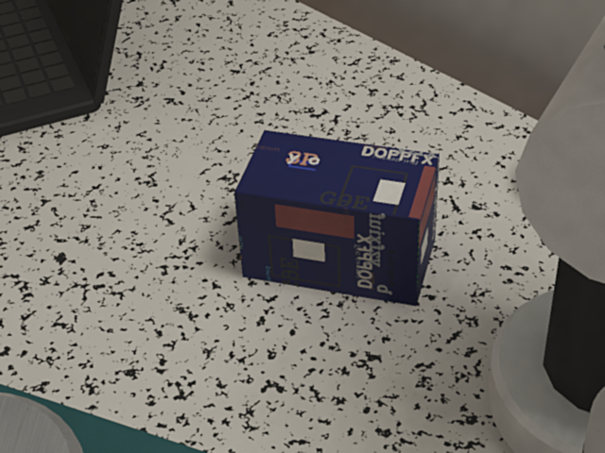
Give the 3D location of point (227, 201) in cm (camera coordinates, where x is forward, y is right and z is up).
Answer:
(83.2, -5.3, 1.8)

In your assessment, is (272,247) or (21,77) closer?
(272,247)

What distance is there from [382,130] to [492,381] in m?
0.28

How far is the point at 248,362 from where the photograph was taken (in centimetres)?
71.9

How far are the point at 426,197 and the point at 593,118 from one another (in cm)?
22.5

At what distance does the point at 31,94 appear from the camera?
91.5 centimetres

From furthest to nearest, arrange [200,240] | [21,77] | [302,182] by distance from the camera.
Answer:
1. [21,77]
2. [200,240]
3. [302,182]

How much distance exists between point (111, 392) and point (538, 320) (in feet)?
0.84

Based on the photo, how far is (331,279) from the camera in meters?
0.75

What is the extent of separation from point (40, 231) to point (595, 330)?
399 millimetres

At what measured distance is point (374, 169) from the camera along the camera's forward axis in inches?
28.91

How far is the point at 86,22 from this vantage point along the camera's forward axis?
3.007 feet

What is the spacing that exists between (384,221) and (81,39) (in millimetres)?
347

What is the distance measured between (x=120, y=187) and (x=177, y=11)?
0.24 meters

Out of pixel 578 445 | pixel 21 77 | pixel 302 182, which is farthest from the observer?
pixel 21 77

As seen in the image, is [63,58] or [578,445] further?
[63,58]

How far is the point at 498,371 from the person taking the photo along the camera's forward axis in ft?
2.17

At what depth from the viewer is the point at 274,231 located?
2.419 ft

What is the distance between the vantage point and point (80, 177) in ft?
2.81

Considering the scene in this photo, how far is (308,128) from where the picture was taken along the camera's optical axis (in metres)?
0.89

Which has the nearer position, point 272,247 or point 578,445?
point 578,445

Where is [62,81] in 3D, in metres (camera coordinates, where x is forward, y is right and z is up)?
(0.927, -0.189, 0.114)

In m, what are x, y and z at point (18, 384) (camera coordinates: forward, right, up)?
(0.713, -0.172, -0.096)
